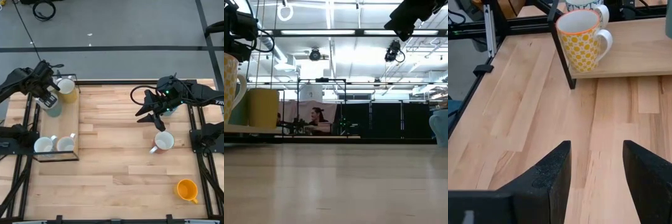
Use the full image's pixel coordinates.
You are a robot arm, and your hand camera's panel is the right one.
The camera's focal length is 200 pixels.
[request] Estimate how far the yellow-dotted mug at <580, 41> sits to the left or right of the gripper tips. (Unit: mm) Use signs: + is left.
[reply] +10
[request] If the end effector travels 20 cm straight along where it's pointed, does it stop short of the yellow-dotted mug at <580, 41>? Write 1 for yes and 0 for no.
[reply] 1
